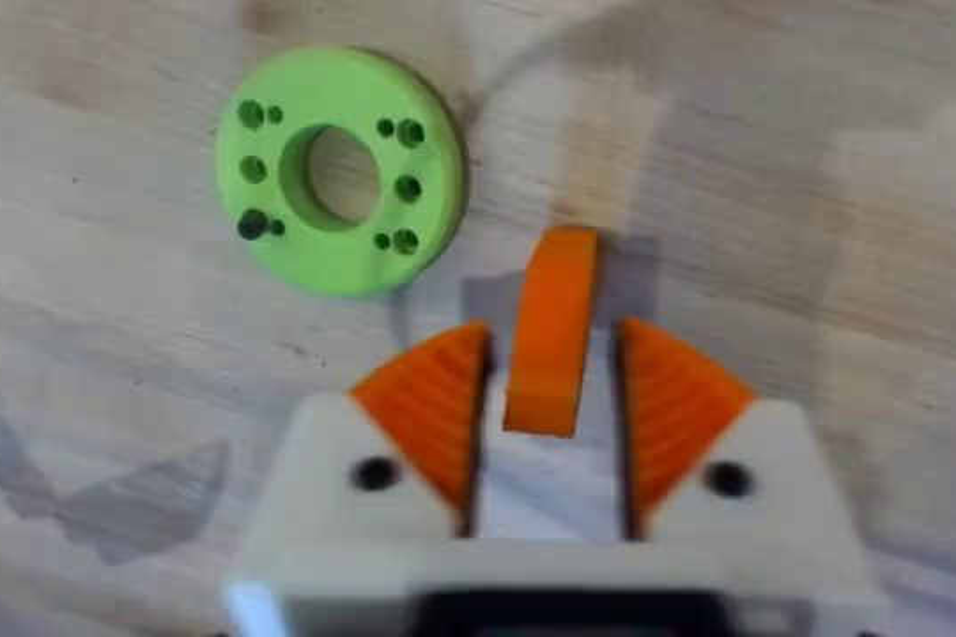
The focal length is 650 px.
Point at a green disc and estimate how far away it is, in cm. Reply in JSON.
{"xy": [319, 89], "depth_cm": 22.3}
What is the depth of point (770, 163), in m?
0.23
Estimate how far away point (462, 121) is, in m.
0.24
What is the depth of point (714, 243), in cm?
24.0
